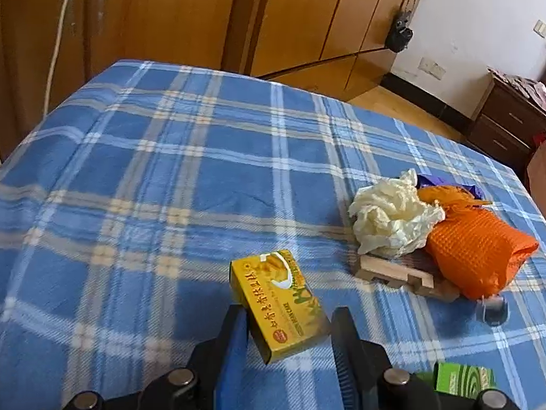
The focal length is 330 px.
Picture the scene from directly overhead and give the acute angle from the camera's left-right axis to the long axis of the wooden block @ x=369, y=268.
about 10°
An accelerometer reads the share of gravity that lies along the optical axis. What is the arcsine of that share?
about 43°
